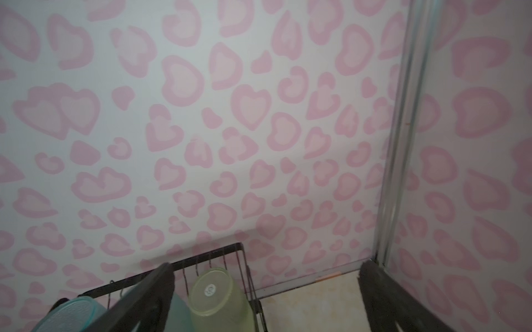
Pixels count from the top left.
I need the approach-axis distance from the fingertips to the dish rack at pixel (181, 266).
0.158 meters.
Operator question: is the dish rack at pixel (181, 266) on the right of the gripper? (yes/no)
No.
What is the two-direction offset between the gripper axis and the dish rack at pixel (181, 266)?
Left 0.143 meters / down 0.206 meters.
